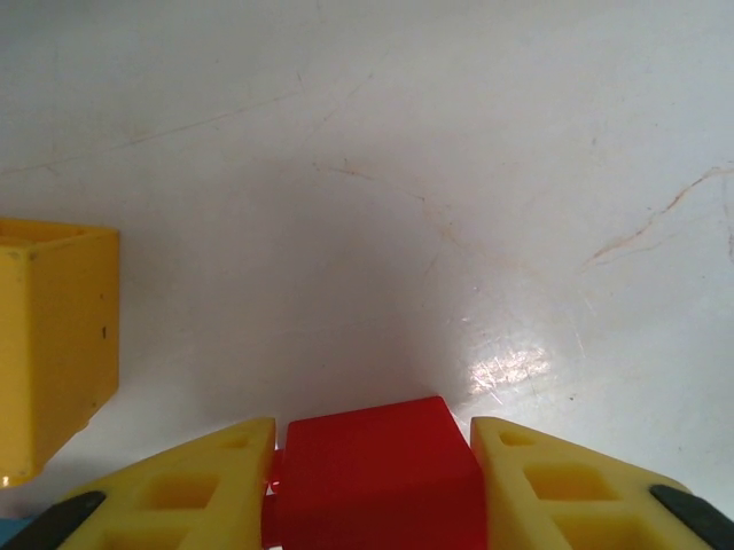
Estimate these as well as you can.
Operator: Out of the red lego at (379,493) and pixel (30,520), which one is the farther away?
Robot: pixel (30,520)
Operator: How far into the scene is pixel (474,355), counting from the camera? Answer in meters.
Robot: 0.111
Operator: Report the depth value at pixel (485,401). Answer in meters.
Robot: 0.114
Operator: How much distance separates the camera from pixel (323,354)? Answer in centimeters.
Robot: 10.7
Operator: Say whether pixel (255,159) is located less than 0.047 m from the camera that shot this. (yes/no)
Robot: no
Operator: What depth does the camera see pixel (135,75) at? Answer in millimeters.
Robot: 91
